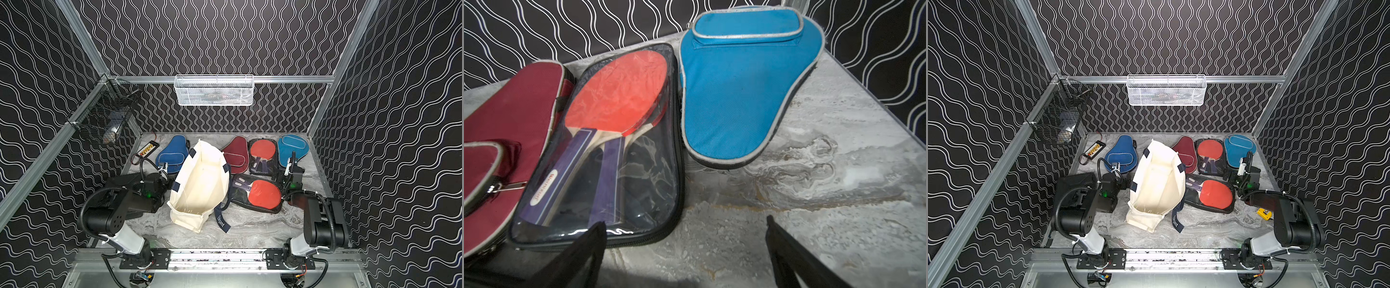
Prompt: Compute the lateral displacement of the maroon cover at (513, 111) from the center of the fingertips. Measure in cm. A rough figure will do.
Response: 25 to the left

Prompt: How far do I shift left or right to line up with the teal cover at (738, 87)? Measure in cm. A rough figure will do.
Response: 5 to the right

Prompt: From the end effector's own viewpoint, up or down to point at the teal cover at (738, 87)?
Response: up

Prompt: In the wrist image, what vertical offset does the maroon cover at (513, 111) have from the end effector's pointing axis? Measure in cm. A rough figure will do.
Response: 2 up

Prompt: would 30 cm of forward travel leave the gripper short of the teal cover at (738, 87)
Yes or no?
Response: no

Prompt: What is the depth value of the maroon cover at (513, 111)? Measure in cm. A rough figure will do. Digits only.
Response: 23

